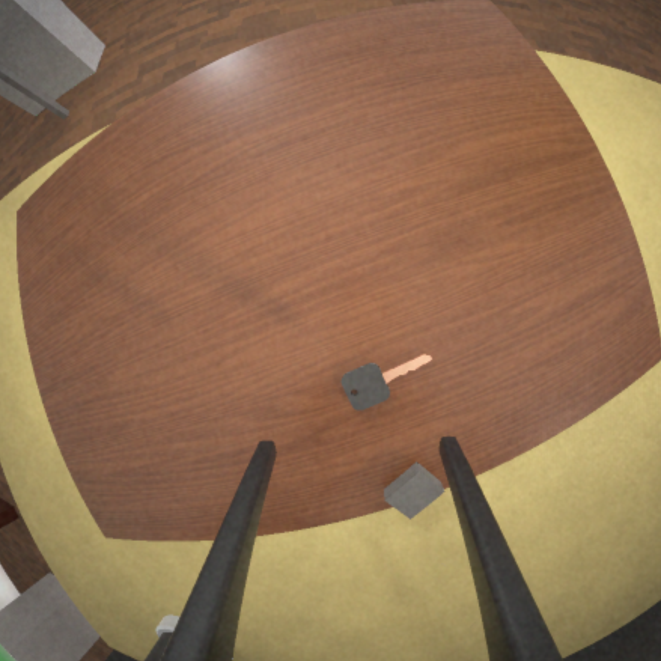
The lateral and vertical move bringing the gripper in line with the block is 33 millimetres to the right and 56 millimetres down.
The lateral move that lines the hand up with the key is 11 millimetres to the right.
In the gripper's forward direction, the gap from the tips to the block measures 17 millimetres.
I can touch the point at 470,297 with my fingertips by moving 67 millimetres to the right, 47 millimetres up and 68 millimetres forward.
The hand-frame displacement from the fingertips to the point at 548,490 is 140 millimetres to the right, 84 millimetres down and 18 millimetres forward.
